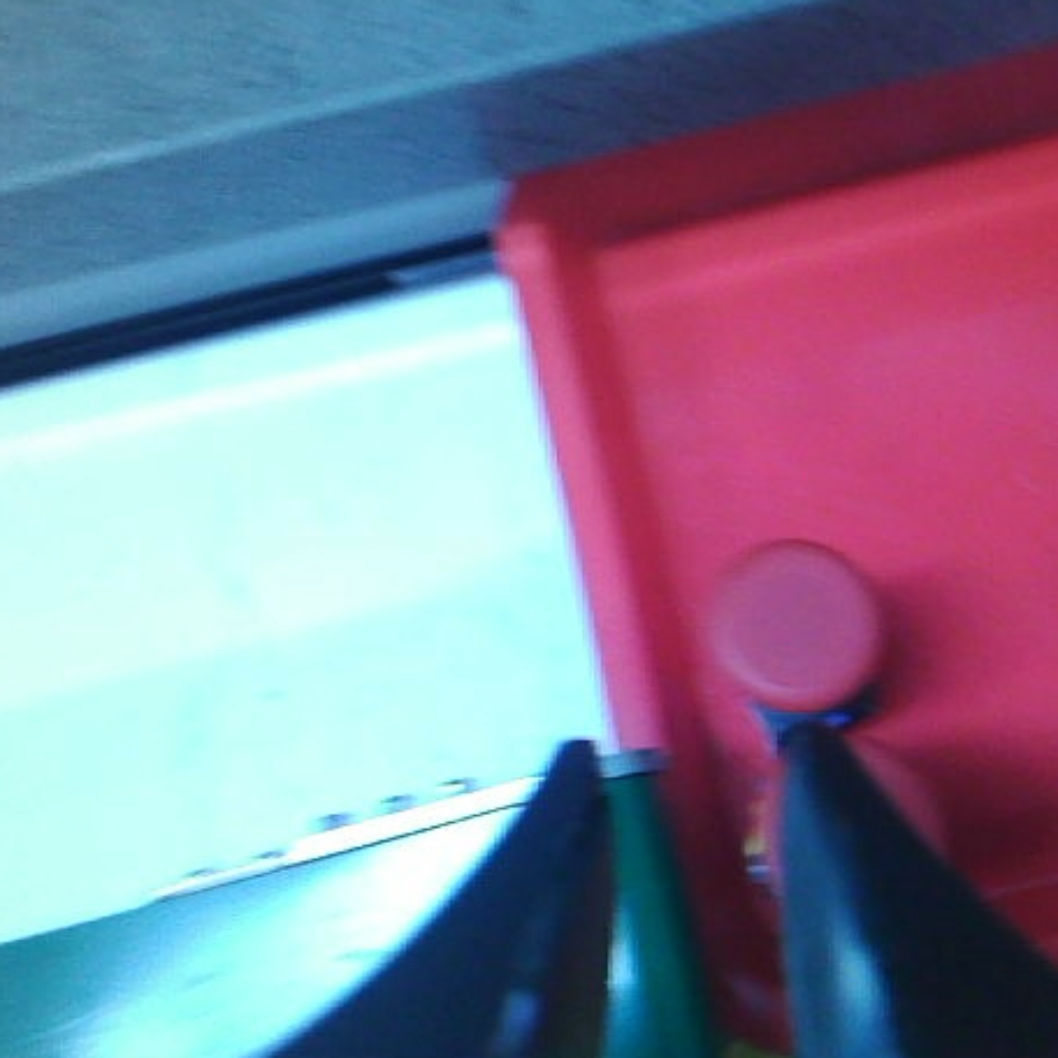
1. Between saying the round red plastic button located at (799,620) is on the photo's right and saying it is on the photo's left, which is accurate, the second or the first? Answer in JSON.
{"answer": "the first"}
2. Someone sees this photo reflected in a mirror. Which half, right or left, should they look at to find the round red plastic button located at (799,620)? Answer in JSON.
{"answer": "left"}
